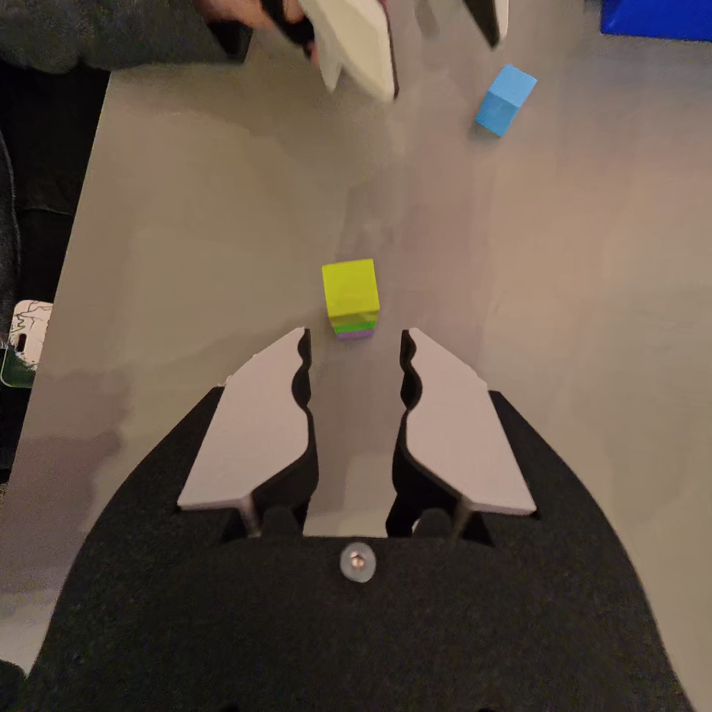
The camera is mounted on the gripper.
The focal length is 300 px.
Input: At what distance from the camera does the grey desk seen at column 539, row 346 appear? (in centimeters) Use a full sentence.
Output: Relative to the camera, the grey desk seen at column 539, row 346 sits at a depth of 21.3 centimetres.
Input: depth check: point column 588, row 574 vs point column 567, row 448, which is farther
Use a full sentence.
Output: Between point column 588, row 574 and point column 567, row 448, the one lying at greater depth is point column 567, row 448.
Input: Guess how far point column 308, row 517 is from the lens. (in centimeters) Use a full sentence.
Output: Point column 308, row 517 lies at roughly 20.5 centimetres from the camera.
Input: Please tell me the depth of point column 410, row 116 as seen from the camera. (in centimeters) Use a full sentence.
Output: The estimated depth of point column 410, row 116 from the camera is 23.3 centimetres.
